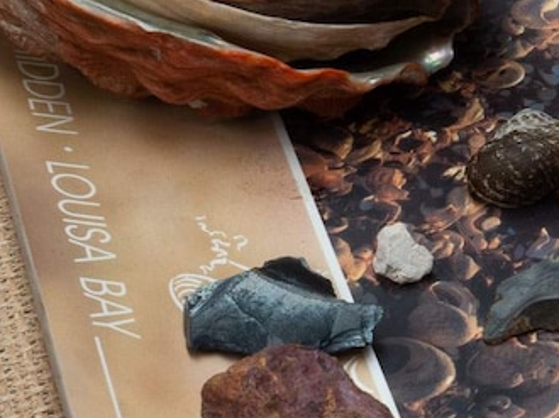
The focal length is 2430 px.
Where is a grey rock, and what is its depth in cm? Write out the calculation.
Pixel: (275, 312)
Edges: (185, 312), (380, 313)
Size in the image = sqrt((380 - 185)^2 + (313 - 312)^2) = 195 px
True size: about 5.3 cm
Depth = focal length * true size / size in the image = 2430 * 5.3 / 195 = 66.0 cm
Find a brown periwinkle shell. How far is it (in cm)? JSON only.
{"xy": [525, 159], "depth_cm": 69.5}
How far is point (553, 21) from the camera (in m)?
0.77
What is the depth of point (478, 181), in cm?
70.1
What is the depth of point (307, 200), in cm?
70.7
